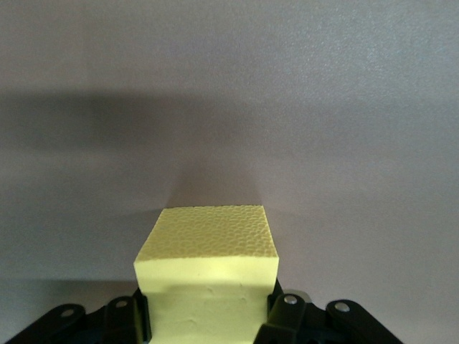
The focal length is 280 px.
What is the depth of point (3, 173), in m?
0.162
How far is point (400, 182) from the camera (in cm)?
16.4
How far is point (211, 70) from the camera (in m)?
0.144
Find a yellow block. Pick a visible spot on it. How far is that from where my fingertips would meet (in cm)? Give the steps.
Where the fingertips would meet: pixel (212, 274), depth ≈ 16.4 cm
Yellow block: pixel (206, 263), depth ≈ 11.3 cm
Forward = object depth − fingertip depth = 11.3 − 16.4 = -5.1 cm
Right of the fingertips ≈ 0.1 cm
Down from the fingertips ≈ -2.3 cm
Straight-line distance = √(forward² + right² + down²) = √((-5.1)² + 0.1² + (-2.3)²) = 5.6 cm
